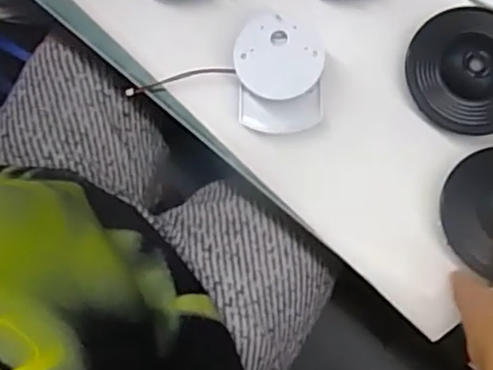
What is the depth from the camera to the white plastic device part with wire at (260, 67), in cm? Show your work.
Edge pixels: (125, 93), (323, 49)
Actual size across the line of sight ≈ 14.9 cm
Size in the image = √((323 - 125)² + (93 - 49)²) = 203 px
Focal length ≈ 620 px
Distance = focal length · actual size / size in the image = 620 · 14.9 / 203 = 45.5 cm
